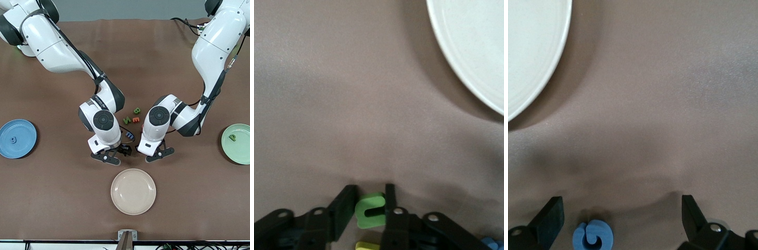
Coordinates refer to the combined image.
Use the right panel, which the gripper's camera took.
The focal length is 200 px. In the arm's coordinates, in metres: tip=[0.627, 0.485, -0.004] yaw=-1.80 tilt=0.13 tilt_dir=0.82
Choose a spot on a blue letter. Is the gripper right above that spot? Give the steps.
Blue letter: at (592, 235)
Going straight down, the gripper lands at: (622, 199)
Offset right in the picture ≈ -0.023 m
Offset up in the picture ≈ -0.027 m
Picture right, in the arm's axes = (cos(yaw), sin(yaw)) = (cos(-1.80), sin(-1.80)) = (-0.227, -0.974)
Picture up, in the arm's axes = (-sin(yaw), cos(yaw)) = (0.974, -0.227)
Move = offset right × picture right + offset up × picture up = -0.023 × (-0.227, -0.974) + (-0.027) × (0.974, -0.227) = (-0.021, 0.029) m
New position = tip + move = (0.627, 0.485) + (-0.021, 0.029) = (0.606, 0.514) m
Distance to move = √((-0.021)² + 0.029²) = 0.036 m
Lined up (within 0.02 m)? 0.036 ≥ 0.02, so no
